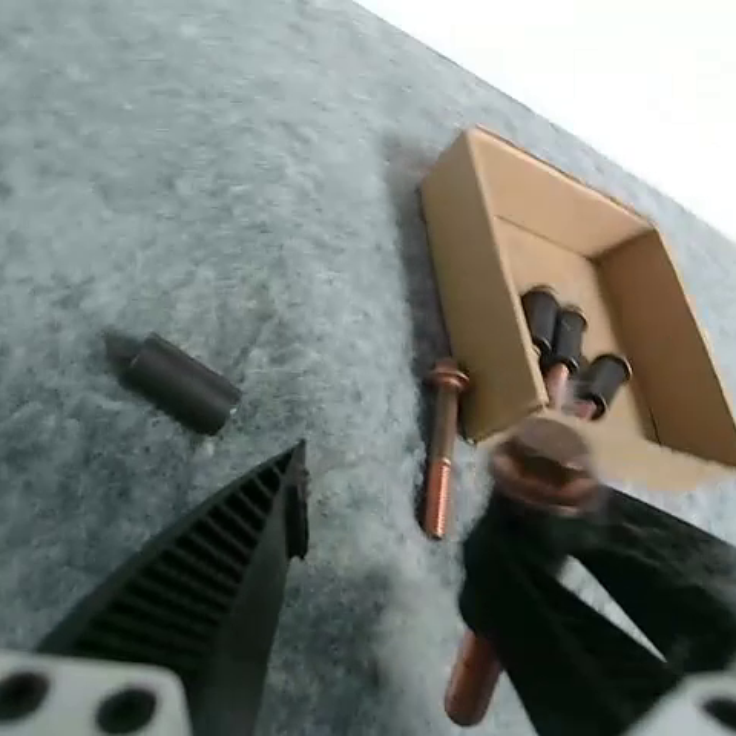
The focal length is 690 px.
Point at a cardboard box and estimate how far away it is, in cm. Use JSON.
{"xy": [514, 226], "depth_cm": 39.3}
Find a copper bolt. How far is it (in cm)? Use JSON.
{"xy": [448, 376], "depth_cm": 28.4}
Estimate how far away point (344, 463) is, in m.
0.246
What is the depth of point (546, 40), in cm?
45.6
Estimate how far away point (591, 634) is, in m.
0.095
